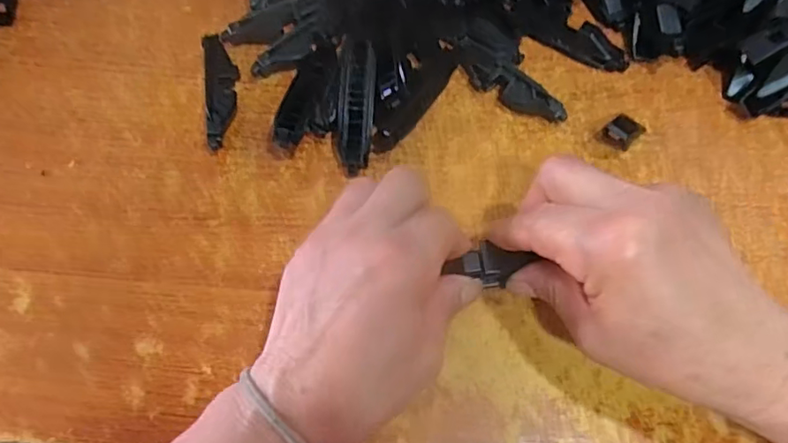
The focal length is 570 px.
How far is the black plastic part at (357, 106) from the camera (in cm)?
33.9
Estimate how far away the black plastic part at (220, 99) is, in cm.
35.5
